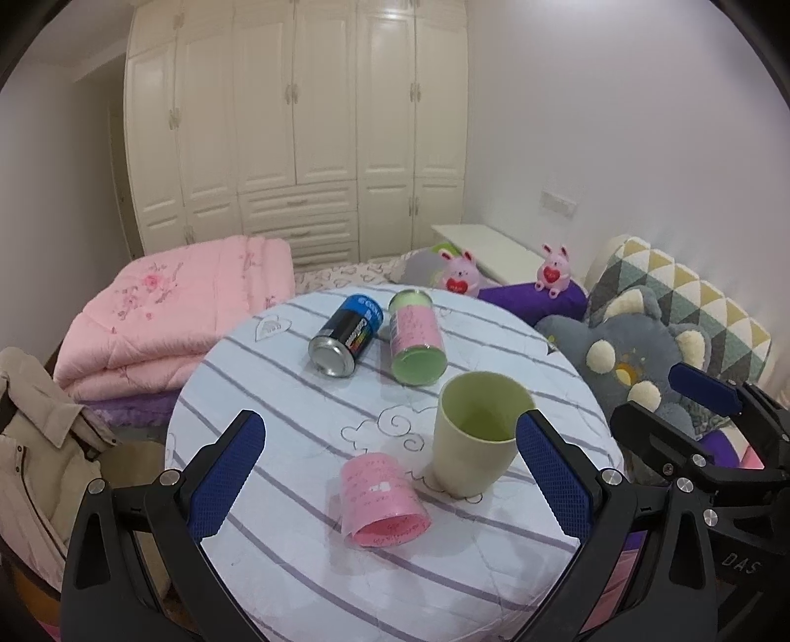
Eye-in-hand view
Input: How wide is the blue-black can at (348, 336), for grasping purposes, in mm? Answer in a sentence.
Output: The real width of the blue-black can at (348, 336) is roughly 58 mm.
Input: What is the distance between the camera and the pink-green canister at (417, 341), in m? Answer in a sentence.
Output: Relative to the camera, the pink-green canister at (417, 341) sits at a depth of 0.34 m.
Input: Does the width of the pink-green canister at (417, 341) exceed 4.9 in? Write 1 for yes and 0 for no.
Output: 0
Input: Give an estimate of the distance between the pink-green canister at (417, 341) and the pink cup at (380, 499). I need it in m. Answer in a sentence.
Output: The distance from the pink-green canister at (417, 341) to the pink cup at (380, 499) is 0.19 m.
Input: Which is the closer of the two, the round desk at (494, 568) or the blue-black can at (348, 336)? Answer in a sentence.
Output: Of the round desk at (494, 568) and the blue-black can at (348, 336), nearest the camera position is the round desk.
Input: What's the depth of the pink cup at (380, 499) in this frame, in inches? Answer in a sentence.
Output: Seen from the camera, the pink cup at (380, 499) lies at a depth of 7 in.
